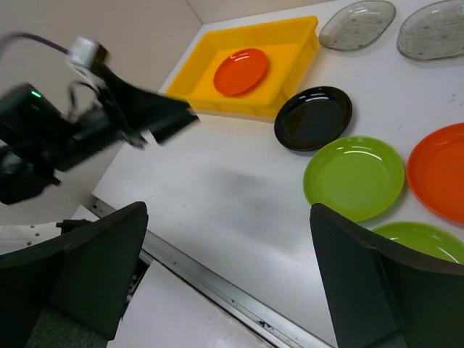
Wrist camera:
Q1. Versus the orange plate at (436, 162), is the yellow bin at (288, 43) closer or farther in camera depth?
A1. farther

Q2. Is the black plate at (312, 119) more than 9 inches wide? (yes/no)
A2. no

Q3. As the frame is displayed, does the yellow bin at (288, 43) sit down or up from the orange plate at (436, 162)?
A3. up

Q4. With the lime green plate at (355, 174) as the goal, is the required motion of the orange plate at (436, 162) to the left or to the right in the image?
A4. left

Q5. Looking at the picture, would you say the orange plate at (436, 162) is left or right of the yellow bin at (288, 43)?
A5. right

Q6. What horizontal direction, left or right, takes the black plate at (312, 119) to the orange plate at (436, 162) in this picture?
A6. right

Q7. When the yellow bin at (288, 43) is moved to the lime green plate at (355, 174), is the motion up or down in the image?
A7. down

